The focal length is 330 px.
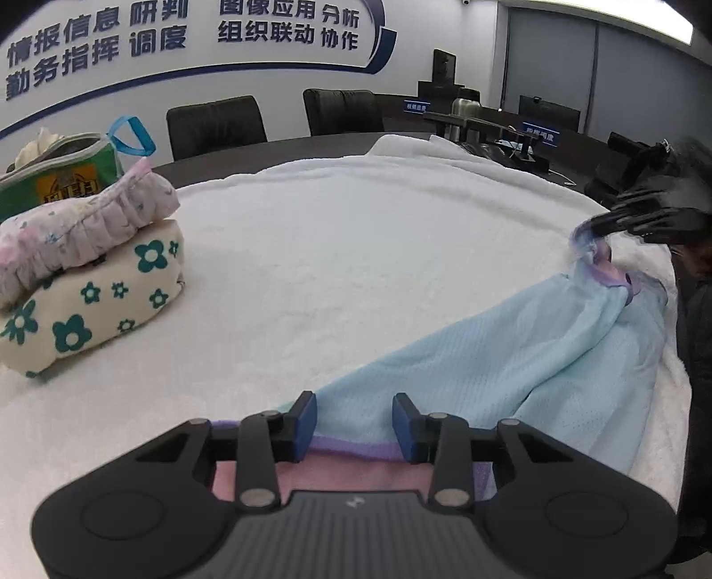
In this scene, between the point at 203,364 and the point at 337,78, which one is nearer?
the point at 203,364

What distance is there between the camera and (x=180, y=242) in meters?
0.225

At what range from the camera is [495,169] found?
61.3 cm

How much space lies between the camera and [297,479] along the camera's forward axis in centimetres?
12.9

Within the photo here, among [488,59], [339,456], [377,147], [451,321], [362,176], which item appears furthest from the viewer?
[488,59]

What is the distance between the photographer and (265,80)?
82.84 inches

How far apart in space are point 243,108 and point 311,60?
5.000 ft

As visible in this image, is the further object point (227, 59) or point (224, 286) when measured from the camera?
point (227, 59)

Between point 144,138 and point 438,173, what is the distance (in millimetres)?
615

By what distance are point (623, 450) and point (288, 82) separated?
3.060 meters

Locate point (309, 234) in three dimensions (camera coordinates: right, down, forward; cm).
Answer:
(-4.9, -9.1, 33.6)

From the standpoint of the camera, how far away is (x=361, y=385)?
0.167m

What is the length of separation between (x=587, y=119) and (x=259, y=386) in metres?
4.477

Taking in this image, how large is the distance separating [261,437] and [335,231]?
291mm

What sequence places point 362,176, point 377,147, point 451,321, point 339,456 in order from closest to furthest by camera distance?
point 339,456, point 451,321, point 362,176, point 377,147

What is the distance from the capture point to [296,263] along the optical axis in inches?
11.34

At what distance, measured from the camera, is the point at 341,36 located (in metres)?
2.228

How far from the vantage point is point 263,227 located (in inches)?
13.74

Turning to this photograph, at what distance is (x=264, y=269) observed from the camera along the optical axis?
27.8 centimetres

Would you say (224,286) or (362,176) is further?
(362,176)

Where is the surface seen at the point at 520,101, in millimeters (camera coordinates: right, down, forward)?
(1328, -1788, 2003)

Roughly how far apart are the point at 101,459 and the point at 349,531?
0.520ft

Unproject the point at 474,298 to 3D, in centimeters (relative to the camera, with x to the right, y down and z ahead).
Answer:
(9.5, -1.9, 25.8)
